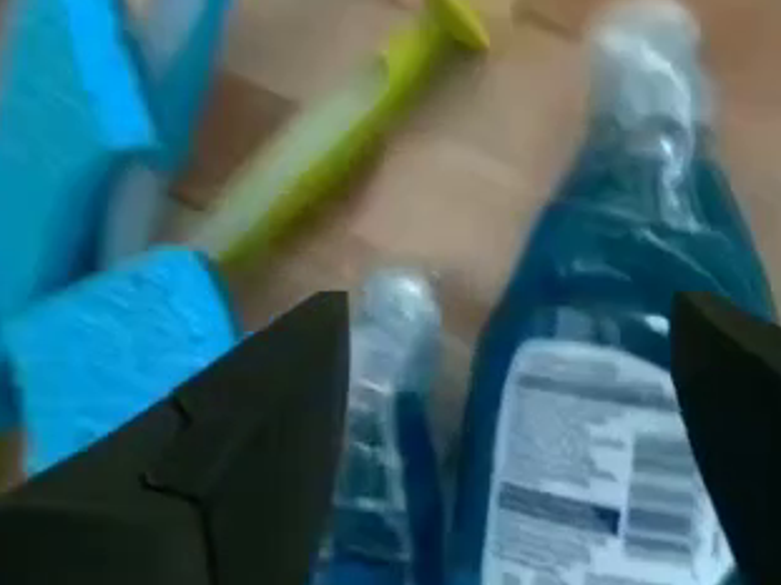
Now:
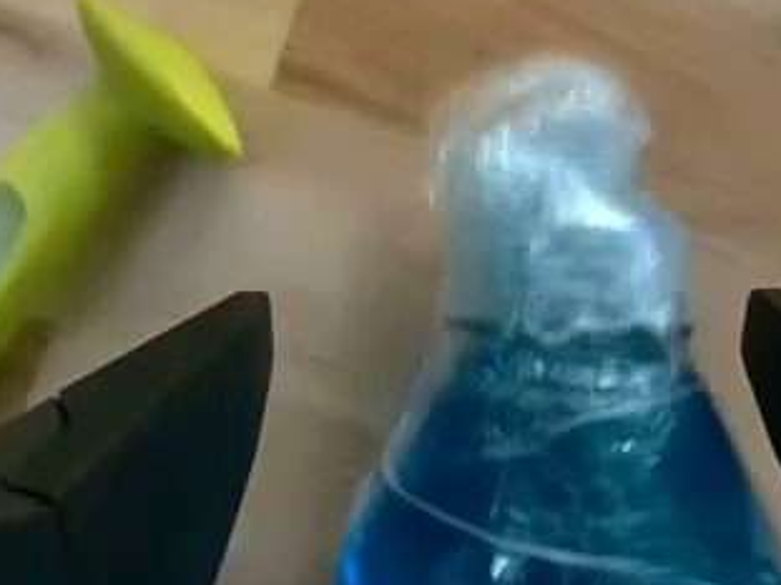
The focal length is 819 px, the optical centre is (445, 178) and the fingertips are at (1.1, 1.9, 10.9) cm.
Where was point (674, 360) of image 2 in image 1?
[693, 142]
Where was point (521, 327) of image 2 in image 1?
[615, 117]
